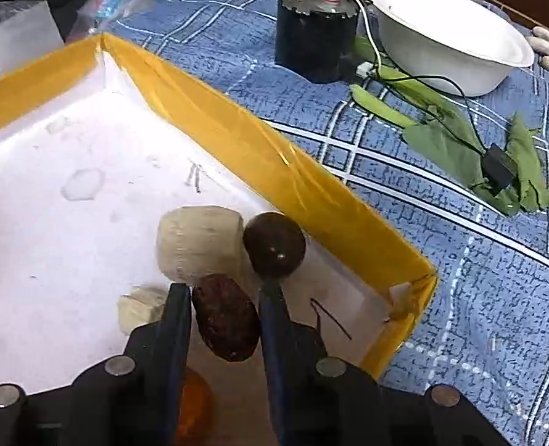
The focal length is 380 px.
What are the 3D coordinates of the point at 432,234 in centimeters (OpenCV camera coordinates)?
(7.9, 0.6, 17.8)

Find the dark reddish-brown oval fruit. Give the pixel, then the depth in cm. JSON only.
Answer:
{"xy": [226, 317], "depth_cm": 11.4}

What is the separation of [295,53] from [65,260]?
0.195 m

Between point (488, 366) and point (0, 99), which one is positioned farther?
point (0, 99)

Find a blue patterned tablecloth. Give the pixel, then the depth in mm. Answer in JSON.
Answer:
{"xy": [535, 225], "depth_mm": 195}

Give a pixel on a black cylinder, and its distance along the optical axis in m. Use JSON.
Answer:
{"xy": [316, 40], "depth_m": 0.229}

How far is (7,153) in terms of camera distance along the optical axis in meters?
0.182

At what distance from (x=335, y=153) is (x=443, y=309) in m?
0.097

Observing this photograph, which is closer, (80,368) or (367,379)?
(367,379)

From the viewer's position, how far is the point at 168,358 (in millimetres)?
81

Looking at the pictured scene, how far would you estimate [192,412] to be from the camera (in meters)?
0.105

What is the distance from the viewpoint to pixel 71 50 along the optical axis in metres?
0.189

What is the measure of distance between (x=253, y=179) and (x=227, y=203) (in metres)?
0.017

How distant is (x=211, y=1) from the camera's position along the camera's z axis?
0.314m

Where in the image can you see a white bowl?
(448, 40)

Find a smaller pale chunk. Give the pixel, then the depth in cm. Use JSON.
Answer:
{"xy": [143, 305], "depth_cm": 12.7}

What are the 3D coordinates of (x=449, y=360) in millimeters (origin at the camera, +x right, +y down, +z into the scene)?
(78, 60, 147)

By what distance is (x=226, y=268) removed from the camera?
5.27 inches

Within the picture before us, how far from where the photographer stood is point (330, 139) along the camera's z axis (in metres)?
0.201

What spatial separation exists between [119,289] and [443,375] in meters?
0.145

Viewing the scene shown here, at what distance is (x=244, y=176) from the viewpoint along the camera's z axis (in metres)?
0.180

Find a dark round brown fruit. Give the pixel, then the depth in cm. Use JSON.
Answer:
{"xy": [275, 247], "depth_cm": 15.2}

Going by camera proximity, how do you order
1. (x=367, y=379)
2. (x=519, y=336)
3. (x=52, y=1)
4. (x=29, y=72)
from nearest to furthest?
(x=367, y=379) < (x=519, y=336) < (x=29, y=72) < (x=52, y=1)
